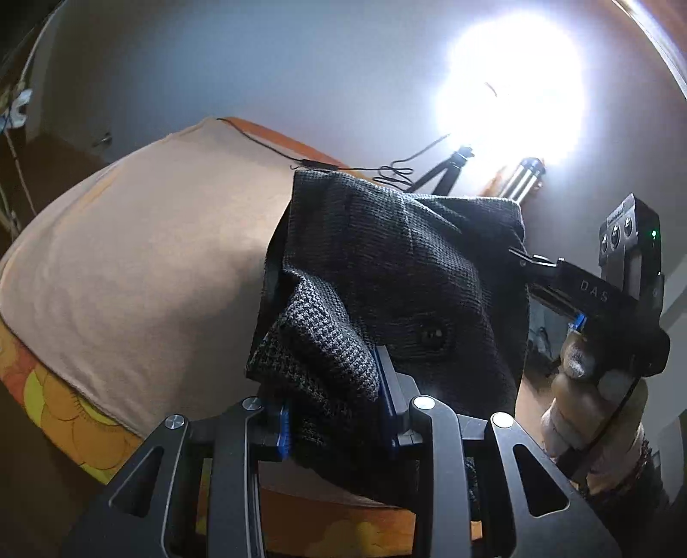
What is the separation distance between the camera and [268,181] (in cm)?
35.8

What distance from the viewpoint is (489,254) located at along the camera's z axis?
0.152m

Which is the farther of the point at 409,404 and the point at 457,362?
the point at 457,362

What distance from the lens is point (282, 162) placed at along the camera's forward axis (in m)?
0.418

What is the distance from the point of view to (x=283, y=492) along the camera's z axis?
0.448 feet

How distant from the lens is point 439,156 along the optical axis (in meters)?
0.507

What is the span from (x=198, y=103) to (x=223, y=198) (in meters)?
0.446

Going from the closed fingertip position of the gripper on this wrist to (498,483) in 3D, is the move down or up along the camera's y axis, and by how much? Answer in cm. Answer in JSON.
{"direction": "down", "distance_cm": 1.8}

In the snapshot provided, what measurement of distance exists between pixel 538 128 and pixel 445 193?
325mm

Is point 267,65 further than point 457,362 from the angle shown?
Yes

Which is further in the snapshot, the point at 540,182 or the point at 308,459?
the point at 540,182

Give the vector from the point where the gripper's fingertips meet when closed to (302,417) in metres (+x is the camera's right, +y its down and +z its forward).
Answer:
(-0.014, 0.015, -0.040)

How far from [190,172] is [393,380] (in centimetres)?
34.7

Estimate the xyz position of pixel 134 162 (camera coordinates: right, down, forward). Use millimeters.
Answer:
(-277, -166, 246)

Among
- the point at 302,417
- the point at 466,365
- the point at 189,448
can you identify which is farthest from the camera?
the point at 466,365

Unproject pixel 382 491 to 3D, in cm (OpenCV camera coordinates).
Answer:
(2.1, 10.3, 10.2)

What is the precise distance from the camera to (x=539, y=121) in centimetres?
38.4

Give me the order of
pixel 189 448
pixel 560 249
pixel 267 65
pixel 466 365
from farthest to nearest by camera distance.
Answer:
pixel 560 249, pixel 267 65, pixel 466 365, pixel 189 448

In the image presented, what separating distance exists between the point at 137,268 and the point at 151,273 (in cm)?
1.5

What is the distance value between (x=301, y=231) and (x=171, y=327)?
0.436ft

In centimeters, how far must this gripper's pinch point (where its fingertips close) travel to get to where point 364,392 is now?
4.3

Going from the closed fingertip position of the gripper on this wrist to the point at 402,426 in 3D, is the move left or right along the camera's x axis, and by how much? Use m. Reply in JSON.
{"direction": "right", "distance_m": 0.019}

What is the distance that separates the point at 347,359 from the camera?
0.089 m

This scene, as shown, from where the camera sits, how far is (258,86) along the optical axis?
0.448 meters

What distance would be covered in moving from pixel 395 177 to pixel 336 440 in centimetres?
47.7

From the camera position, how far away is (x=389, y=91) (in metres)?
0.432

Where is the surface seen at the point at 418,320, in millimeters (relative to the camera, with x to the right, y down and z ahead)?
(39, 18, 129)
